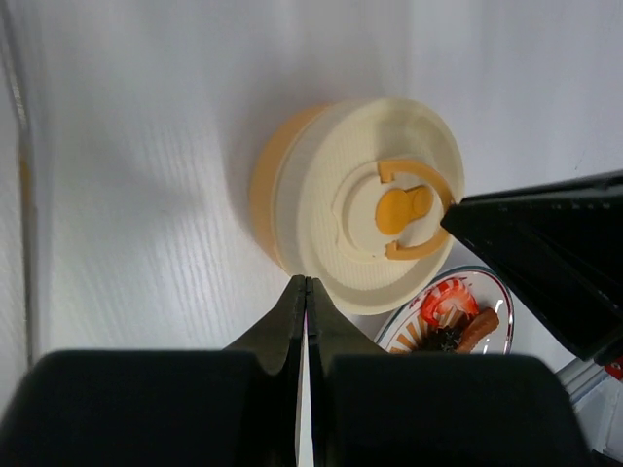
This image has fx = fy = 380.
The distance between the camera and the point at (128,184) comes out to 0.19 m.
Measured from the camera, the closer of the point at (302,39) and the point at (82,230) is the point at (82,230).
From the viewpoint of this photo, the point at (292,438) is 0.06 m away.
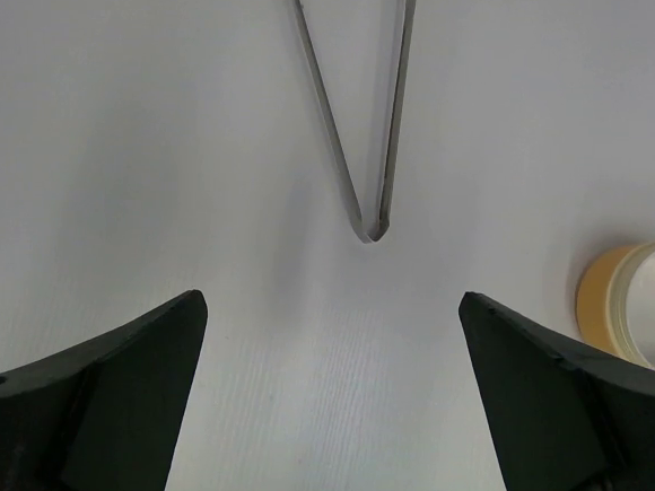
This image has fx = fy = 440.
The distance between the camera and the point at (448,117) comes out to 0.38 m.
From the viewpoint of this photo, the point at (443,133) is 0.37 m away.
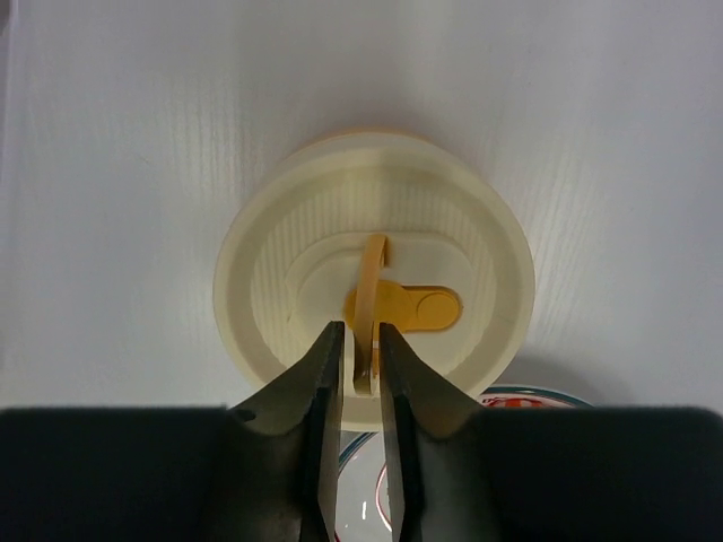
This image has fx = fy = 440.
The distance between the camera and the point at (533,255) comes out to 0.23 m.
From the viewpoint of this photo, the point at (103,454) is 0.03 m away.
